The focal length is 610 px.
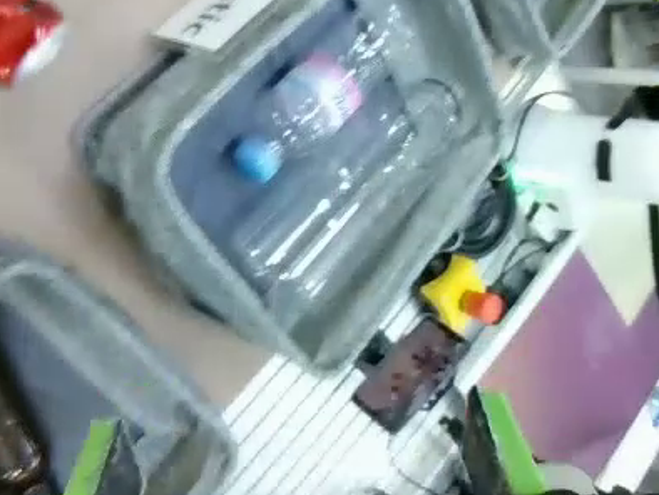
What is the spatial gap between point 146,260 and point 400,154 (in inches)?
9.52

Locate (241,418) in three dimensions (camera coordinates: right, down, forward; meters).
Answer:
(-0.097, 0.193, 0.661)

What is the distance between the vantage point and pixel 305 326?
46.6cm

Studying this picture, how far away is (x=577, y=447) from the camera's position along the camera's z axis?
931mm

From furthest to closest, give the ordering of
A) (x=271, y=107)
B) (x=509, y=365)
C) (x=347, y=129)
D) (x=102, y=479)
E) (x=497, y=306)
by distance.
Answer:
(x=509, y=365) > (x=497, y=306) > (x=347, y=129) > (x=271, y=107) > (x=102, y=479)

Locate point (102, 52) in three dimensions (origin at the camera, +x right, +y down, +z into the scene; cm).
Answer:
(-14.8, -13.0, 36.9)

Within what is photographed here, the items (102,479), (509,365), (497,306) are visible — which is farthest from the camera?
(509,365)

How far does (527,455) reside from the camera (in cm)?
11.3

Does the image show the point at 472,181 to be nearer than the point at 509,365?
Yes

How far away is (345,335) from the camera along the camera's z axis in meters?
0.436

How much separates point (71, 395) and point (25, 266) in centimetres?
13.6

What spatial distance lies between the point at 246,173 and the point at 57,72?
146 mm

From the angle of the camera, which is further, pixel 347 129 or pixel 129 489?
pixel 347 129

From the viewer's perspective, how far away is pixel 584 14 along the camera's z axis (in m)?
0.567

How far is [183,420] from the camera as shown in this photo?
0.434m

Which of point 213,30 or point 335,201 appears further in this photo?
point 335,201

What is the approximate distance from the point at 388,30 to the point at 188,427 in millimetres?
356

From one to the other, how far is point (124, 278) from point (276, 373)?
311mm

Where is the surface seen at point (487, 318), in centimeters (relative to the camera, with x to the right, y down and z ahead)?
(20.1, 8.9, 74.9)

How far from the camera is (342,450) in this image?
771 mm

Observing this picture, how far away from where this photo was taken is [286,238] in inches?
18.76

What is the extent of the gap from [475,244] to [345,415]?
291 millimetres

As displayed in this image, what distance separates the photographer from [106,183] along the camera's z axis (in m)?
0.388
